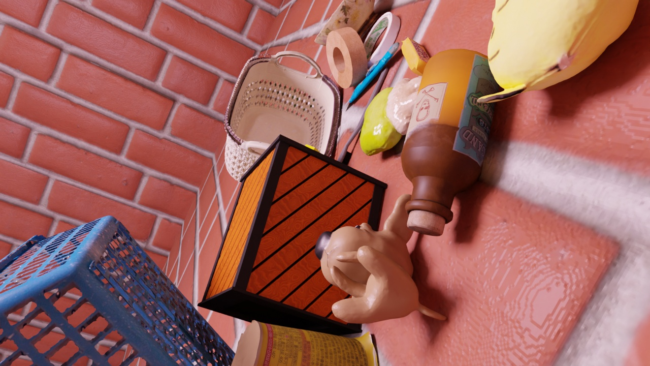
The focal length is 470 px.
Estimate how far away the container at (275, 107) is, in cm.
81.1
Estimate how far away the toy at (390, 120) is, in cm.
55.2
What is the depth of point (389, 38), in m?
0.741
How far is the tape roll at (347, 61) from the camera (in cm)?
76.0
